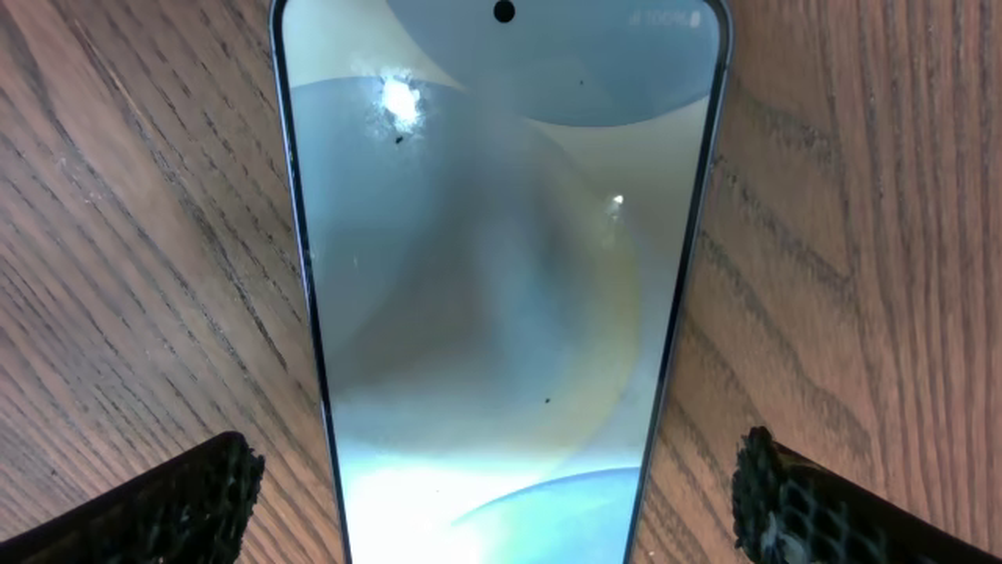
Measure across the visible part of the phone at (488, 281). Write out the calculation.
Physical size ~ 8.1 cm
Edge pixels: (302, 281), (683, 281)
Apparent size = 683 - 302 = 381 px
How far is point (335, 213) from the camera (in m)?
0.097
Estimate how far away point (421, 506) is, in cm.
12.7
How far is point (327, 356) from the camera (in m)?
0.111
